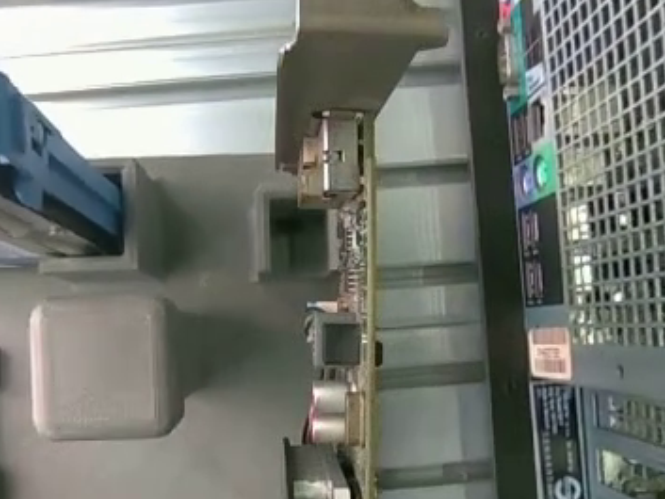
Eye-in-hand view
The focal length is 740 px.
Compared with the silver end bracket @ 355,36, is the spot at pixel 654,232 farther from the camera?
yep

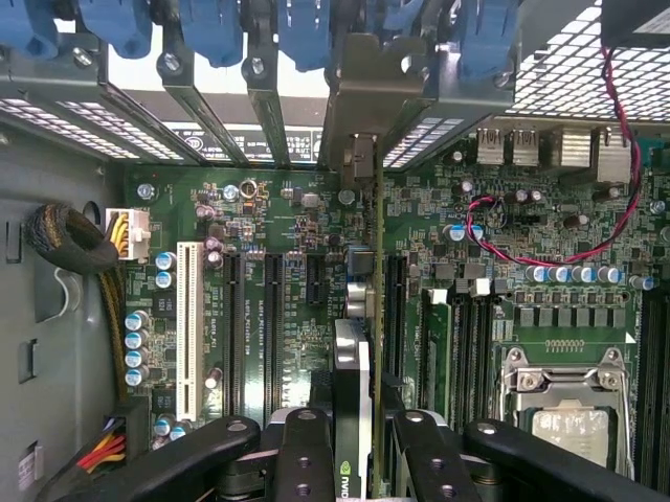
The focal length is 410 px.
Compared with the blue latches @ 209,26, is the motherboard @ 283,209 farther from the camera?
yep

